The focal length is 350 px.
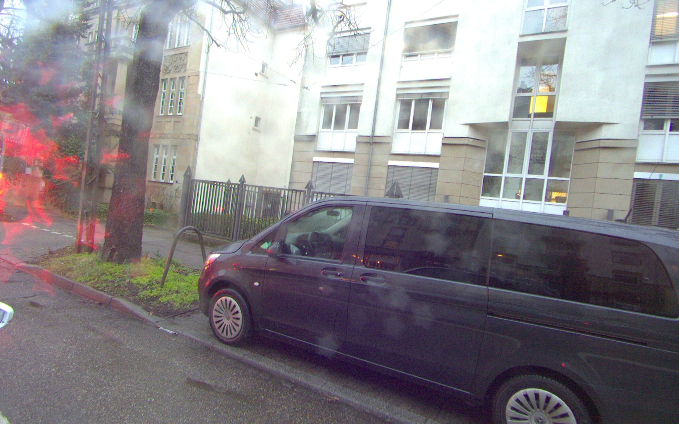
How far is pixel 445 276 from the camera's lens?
297 centimetres

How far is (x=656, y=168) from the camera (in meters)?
10.8

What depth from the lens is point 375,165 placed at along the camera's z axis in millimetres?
15041

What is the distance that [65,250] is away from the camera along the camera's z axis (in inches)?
301

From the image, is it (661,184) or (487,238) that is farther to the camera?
(661,184)

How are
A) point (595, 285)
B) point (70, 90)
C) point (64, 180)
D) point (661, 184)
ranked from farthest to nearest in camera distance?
point (70, 90)
point (64, 180)
point (661, 184)
point (595, 285)

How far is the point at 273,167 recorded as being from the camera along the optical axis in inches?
986

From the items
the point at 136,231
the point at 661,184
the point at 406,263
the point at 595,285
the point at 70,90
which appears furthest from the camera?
the point at 70,90

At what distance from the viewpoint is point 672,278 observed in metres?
2.34

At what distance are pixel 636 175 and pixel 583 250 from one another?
11399 millimetres

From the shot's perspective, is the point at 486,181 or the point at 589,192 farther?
the point at 486,181

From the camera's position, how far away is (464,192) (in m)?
13.4

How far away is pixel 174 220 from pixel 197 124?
6295 millimetres

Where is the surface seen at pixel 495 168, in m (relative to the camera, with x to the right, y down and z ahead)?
(6.22, -2.05, 14.07)

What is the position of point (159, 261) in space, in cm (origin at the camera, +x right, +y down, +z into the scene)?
(-374, 79, 717)

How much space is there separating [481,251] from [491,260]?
0.33 ft

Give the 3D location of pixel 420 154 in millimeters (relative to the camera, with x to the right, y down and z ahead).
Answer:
(3214, -2612, 14149)

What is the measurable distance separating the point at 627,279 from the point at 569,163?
48.0 ft

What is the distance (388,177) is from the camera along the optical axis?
582 inches

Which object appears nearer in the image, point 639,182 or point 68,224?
point 639,182

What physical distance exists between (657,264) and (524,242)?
0.84 meters

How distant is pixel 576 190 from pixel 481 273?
11.6 metres

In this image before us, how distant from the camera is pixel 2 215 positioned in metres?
11.5
